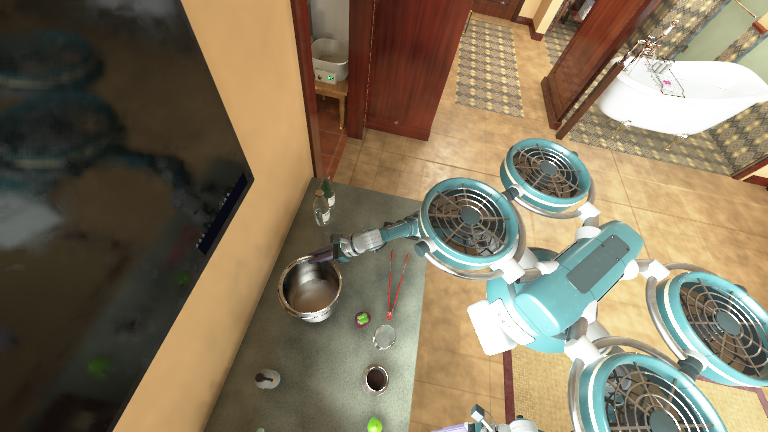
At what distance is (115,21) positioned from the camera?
28.7 cm

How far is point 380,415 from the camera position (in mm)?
883

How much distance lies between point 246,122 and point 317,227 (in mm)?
584

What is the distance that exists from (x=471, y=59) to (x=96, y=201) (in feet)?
14.286

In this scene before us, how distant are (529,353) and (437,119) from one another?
2.325 metres

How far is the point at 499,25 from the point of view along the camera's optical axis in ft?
14.674

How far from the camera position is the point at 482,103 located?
3328 mm

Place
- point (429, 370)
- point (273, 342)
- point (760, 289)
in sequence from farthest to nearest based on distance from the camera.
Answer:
point (760, 289) > point (429, 370) > point (273, 342)

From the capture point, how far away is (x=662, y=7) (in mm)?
4133

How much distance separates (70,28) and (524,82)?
4.317 m

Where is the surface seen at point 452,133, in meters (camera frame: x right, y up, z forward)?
(0.721, 0.868, 2.984)

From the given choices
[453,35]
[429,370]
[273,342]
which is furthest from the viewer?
[453,35]

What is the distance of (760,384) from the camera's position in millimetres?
558

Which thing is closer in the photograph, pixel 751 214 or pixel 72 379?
pixel 72 379

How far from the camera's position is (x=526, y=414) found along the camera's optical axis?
1.713m

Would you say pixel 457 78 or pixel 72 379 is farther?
pixel 457 78

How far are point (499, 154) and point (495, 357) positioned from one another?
6.317ft

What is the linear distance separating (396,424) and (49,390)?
83.3cm

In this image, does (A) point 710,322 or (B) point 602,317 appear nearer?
(A) point 710,322

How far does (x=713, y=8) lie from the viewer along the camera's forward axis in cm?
387.4

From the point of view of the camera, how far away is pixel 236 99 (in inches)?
24.71

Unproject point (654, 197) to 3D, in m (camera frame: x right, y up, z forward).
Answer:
(2.715, 0.186, 2.847)

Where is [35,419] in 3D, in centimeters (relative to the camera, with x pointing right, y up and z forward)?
(-36.3, -21.2, 29.5)
